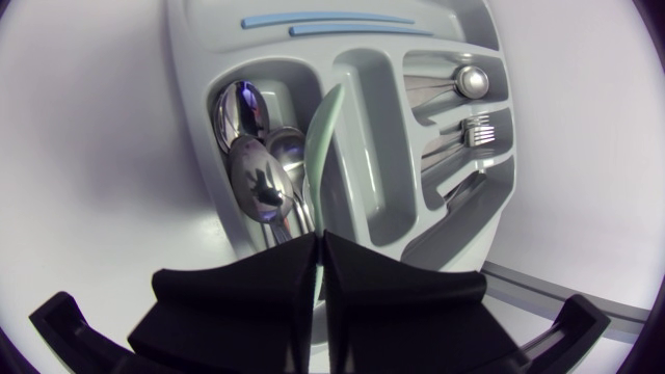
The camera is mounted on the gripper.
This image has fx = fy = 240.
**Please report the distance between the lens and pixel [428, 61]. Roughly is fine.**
Approx. 20 cm

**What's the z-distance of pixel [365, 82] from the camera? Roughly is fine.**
Approx. 15 cm

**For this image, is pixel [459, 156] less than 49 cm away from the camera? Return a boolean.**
True

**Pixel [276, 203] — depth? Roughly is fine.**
Approx. 13 cm

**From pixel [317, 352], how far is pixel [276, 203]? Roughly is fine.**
Approx. 13 cm

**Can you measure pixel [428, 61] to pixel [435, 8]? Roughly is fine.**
Approx. 10 cm

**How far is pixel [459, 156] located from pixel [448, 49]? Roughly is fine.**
Approx. 14 cm

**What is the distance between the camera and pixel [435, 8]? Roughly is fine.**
Approx. 22 cm

